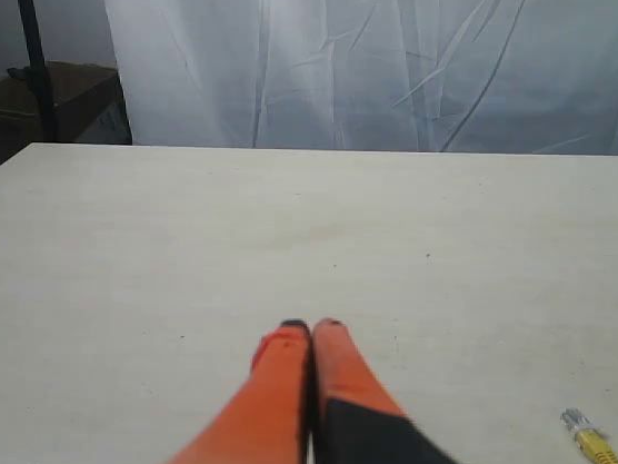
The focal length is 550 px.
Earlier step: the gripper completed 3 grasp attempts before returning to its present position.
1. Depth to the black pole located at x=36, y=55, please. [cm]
76.3
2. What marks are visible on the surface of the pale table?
The table surface has a few small dark specks scattered across it.
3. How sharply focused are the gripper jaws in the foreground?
They are blurry.
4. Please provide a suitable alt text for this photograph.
An orange and black gripper points over a pale, mostly empty table with a translucent sheet hanging behind it.
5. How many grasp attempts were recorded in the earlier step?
3 grasp attempts
